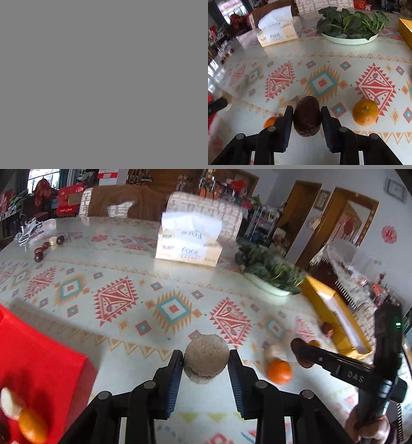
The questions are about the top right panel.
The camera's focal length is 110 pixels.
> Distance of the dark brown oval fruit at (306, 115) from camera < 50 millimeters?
No
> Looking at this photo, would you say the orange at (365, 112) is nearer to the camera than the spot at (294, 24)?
Yes
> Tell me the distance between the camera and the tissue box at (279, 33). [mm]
291 millimeters
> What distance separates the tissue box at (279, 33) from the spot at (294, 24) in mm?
52 millimeters
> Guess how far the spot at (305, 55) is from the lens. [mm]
244 millimeters
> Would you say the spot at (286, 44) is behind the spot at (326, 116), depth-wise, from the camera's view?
Yes
